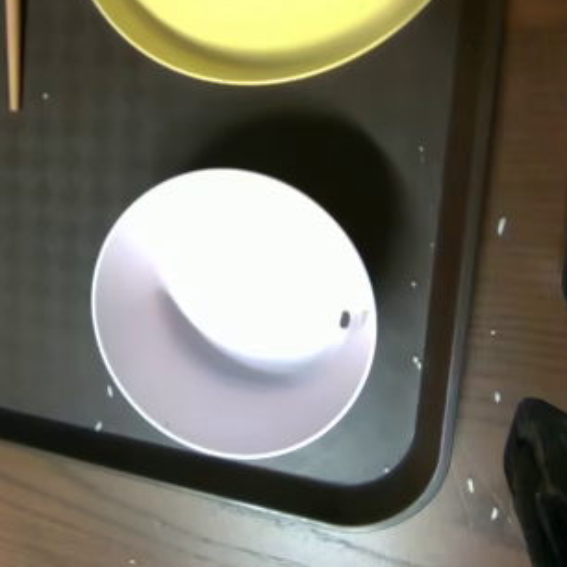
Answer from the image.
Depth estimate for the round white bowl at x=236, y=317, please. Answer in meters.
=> 0.289 m
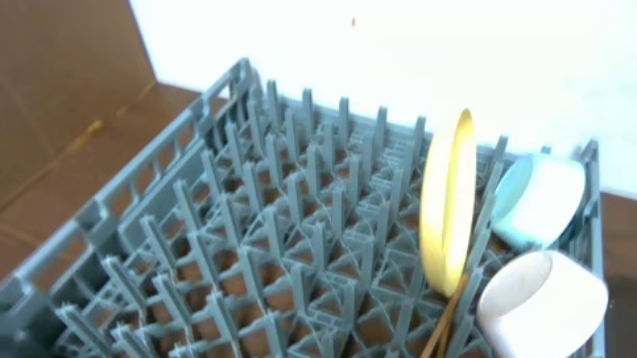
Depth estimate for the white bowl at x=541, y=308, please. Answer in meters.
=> 0.343 m
